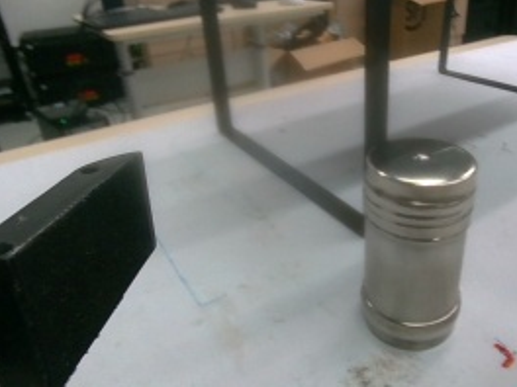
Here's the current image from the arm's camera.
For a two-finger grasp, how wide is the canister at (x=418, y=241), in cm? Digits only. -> 4
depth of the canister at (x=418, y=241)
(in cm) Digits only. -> 15
